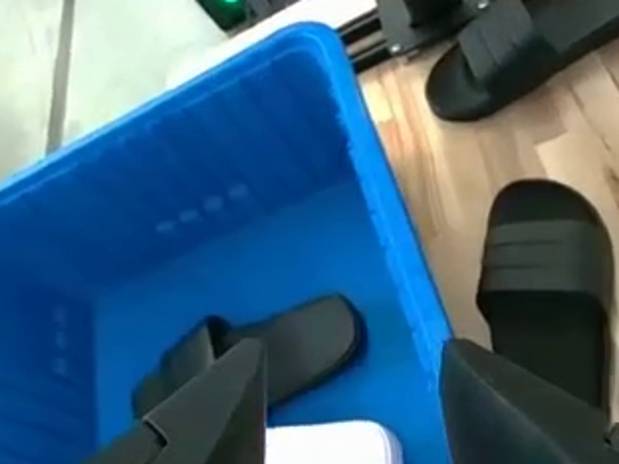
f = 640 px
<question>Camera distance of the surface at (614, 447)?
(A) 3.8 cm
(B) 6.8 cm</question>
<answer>B</answer>
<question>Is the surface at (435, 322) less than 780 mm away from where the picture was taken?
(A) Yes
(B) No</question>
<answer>A</answer>
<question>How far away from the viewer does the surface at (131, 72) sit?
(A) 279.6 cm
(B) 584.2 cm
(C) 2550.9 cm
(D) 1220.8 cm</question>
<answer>A</answer>
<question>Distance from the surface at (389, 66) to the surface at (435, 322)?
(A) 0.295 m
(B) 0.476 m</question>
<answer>B</answer>
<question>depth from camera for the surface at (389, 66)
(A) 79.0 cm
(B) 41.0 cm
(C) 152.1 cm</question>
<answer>A</answer>
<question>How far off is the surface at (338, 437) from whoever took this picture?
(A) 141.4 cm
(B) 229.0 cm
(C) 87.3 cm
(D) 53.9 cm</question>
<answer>D</answer>
